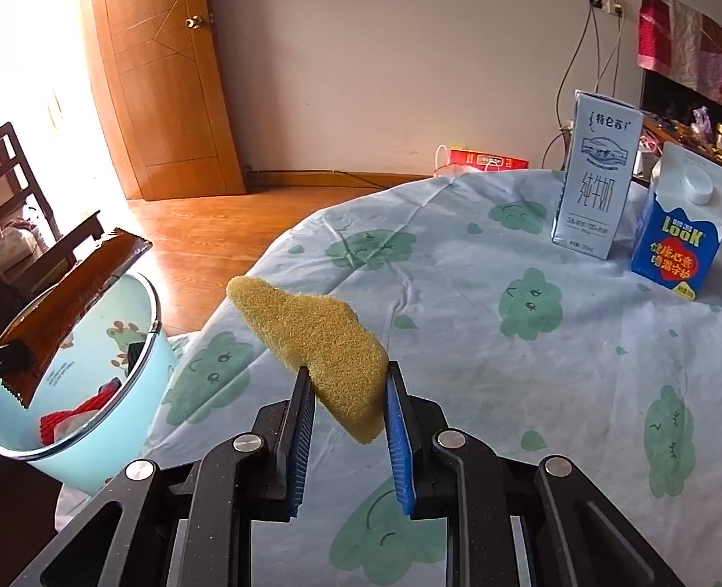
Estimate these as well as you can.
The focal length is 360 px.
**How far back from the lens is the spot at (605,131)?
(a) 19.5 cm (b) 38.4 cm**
a

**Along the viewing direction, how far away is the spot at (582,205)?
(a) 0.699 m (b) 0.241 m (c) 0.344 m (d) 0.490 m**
b

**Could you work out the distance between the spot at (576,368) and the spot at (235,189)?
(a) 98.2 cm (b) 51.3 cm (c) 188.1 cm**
c

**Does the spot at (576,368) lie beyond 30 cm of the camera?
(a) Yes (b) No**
b

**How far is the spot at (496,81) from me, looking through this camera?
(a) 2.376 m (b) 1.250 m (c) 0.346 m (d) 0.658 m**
b

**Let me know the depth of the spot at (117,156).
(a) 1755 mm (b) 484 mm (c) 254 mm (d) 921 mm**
a

